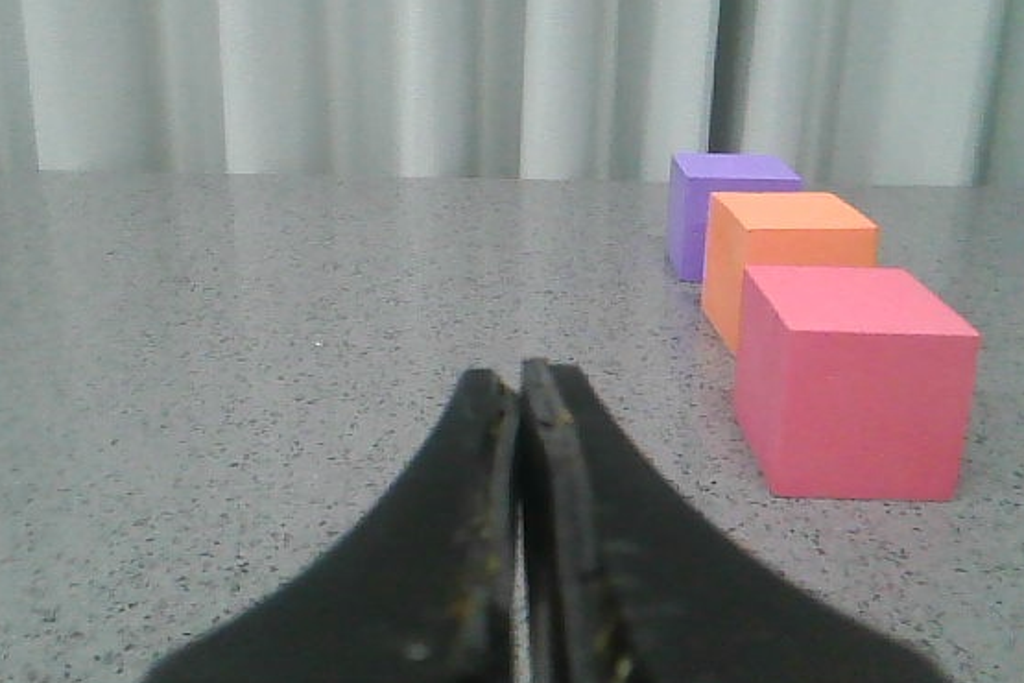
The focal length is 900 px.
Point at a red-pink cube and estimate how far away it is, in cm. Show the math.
Position in the image: (857, 362)
Endpoints: (737, 379), (973, 386)
Span in pixels = √((973 − 737)² + (386 − 379)²) = 236 px
Physical span ≈ 8.2 cm
Depth = focal length × physical span ÷ span in pixels = 900 × 8.2 ÷ 236 = 31.3 cm
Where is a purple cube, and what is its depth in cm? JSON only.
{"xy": [696, 174], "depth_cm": 49.0}
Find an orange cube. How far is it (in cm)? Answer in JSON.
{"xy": [755, 226], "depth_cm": 39.3}
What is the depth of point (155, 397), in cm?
36.2
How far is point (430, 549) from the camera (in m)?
0.074
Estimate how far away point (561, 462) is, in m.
0.092
